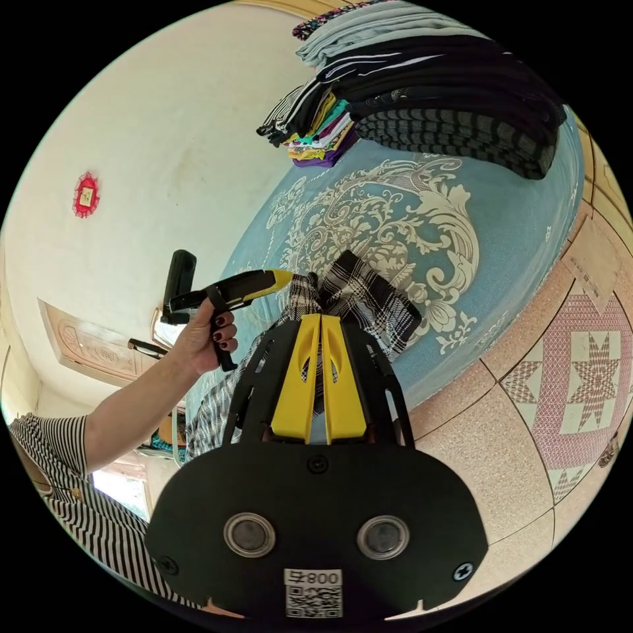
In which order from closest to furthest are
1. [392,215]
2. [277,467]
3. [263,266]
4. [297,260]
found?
[277,467] < [392,215] < [297,260] < [263,266]

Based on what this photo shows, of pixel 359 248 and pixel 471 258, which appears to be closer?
pixel 471 258

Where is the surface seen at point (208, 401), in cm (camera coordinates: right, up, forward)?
(-40.7, -29.1, 56.9)

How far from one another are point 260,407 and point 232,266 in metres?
0.928

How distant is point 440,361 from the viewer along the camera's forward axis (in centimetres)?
19.5

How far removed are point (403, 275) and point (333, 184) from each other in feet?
1.117

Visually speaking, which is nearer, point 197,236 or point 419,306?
point 419,306

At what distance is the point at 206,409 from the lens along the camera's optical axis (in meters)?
0.570

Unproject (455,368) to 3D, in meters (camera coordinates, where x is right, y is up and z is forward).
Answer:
(0.243, -0.085, 0.271)

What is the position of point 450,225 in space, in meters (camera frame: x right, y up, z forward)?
(0.143, 0.104, 0.157)

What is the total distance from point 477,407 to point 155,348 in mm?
2025

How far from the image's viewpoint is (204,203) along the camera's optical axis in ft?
2.320

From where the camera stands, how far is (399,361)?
19.3 cm

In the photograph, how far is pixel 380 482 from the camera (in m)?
0.039

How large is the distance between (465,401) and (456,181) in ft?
2.127

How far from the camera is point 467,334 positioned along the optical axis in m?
0.178

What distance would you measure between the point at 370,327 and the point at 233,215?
0.974 meters

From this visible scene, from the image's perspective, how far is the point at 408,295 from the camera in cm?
18.0

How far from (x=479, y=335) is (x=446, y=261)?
0.134m

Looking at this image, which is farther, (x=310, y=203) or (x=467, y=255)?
(x=310, y=203)

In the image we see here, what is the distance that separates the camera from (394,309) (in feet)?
0.563

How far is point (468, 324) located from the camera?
6.70 inches

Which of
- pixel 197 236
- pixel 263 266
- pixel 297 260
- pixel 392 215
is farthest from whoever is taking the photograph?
pixel 197 236
